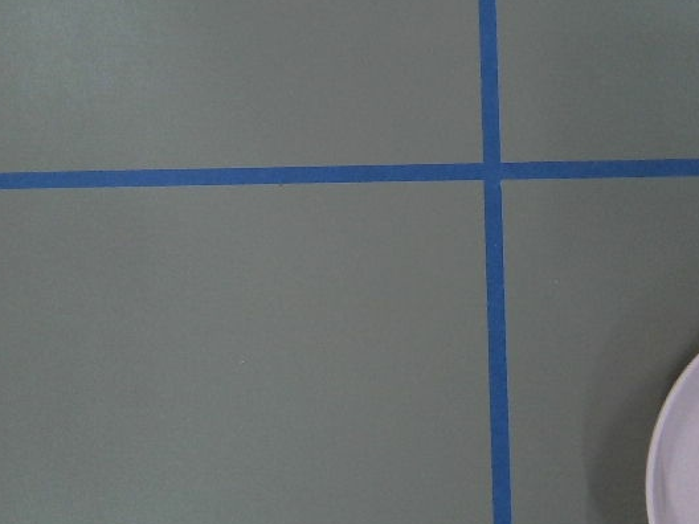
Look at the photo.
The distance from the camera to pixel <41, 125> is 14.5 inches.
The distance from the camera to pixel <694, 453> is 13.2 inches.
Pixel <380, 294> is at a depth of 13.9 inches.
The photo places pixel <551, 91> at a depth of 13.9 inches.
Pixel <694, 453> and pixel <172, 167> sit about 13.1 inches from each other.
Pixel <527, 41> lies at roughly 14.0 inches from the camera.
